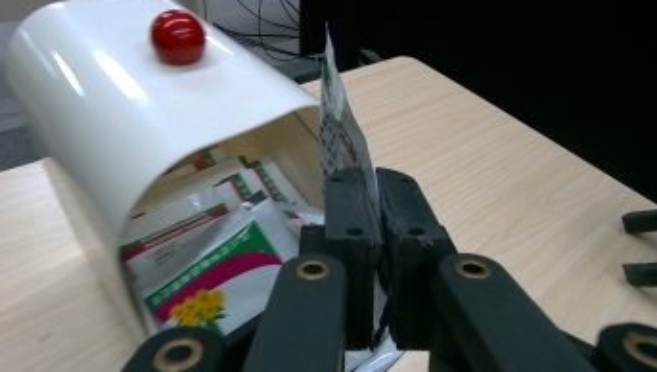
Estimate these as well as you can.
So how far away from us is the spot at pixel (184, 46) in this picture?
19.5 centimetres

So how far away from us is the spot at pixel (414, 240) in this picture?
8.0 centimetres

So how far away from us is the spot at pixel (64, 284) in this picture?
34.1 centimetres

So how far away from us is the spot at pixel (483, 217) in this picture?
45.5 centimetres

